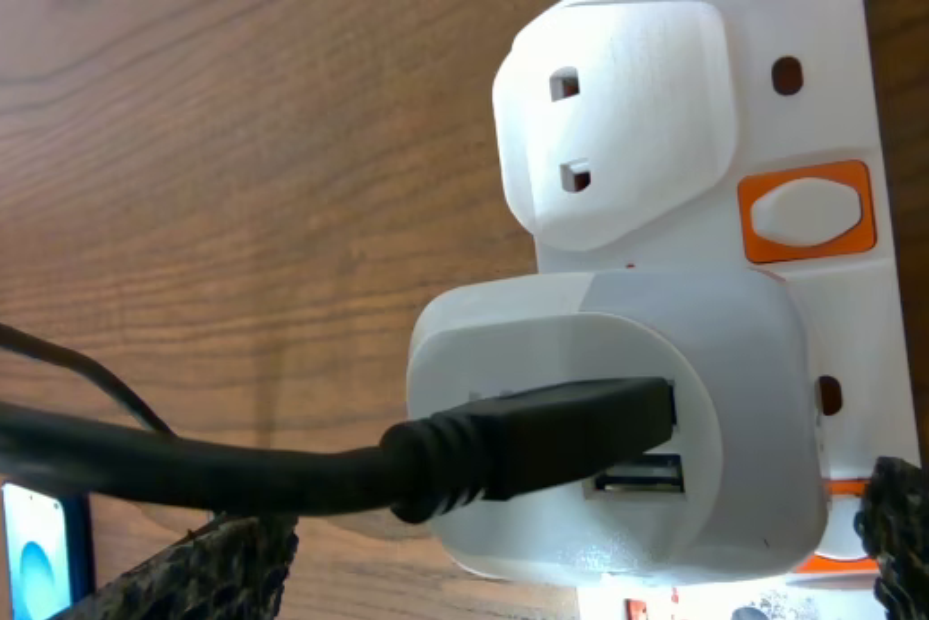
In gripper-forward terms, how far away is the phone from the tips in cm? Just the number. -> 14.1
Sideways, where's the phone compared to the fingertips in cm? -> 24.7 to the left
